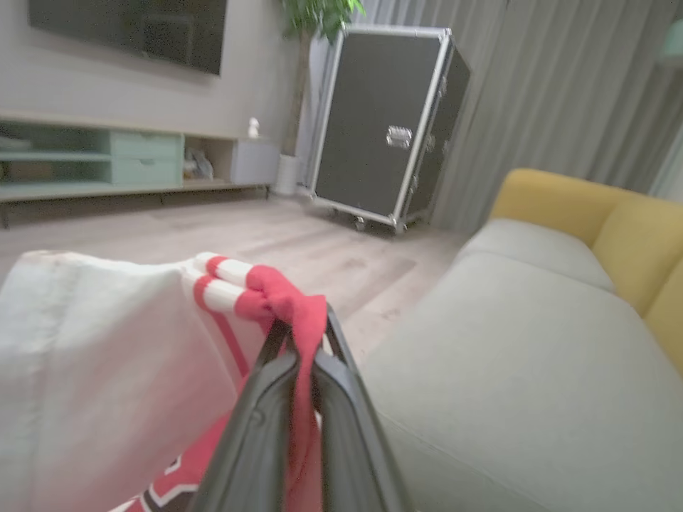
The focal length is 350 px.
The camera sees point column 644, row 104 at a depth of 280 cm.
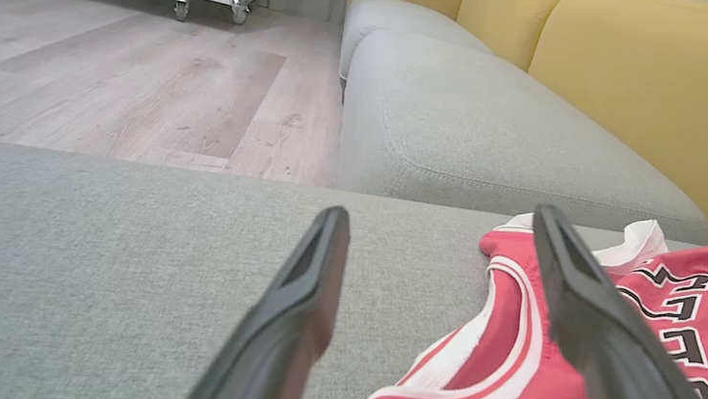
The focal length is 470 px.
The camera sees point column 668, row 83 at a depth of 87 cm.
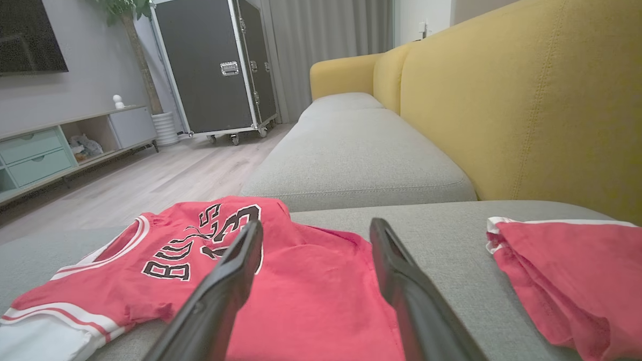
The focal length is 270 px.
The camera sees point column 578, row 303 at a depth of 16 cm.
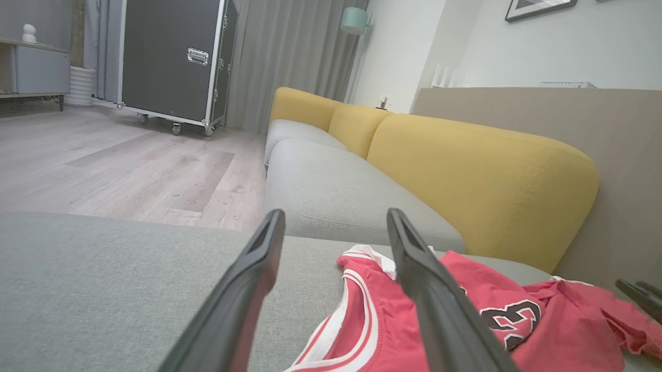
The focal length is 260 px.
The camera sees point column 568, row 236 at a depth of 75 cm.
